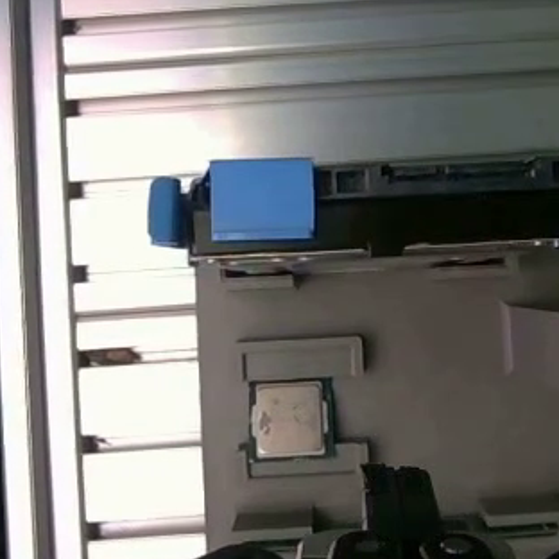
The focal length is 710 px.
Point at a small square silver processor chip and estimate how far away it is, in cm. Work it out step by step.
Position in the image: (289, 411)
Endpoints: (251, 420), (325, 420)
Apparent span = 325 - 251 = 74 px
Actual span ≈ 3.3 cm
Distance from the camera = focal length × actual span / apparent span = 710 × 3.3 / 74 = 31.7 cm
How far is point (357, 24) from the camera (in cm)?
34.4
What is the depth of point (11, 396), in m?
0.326
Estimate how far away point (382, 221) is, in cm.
18.3
